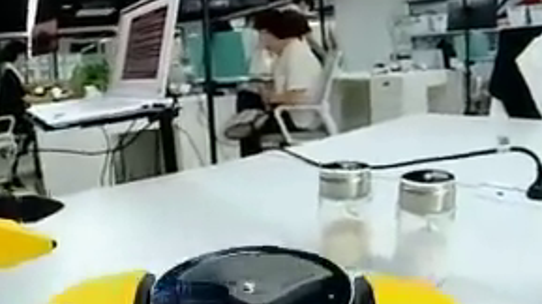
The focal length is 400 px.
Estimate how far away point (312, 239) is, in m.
0.388
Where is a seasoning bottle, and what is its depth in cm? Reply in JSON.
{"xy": [428, 188], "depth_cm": 25.4}
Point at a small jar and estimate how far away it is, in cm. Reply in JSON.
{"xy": [344, 184], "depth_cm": 30.6}
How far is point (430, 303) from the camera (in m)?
0.081
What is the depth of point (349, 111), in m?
3.803
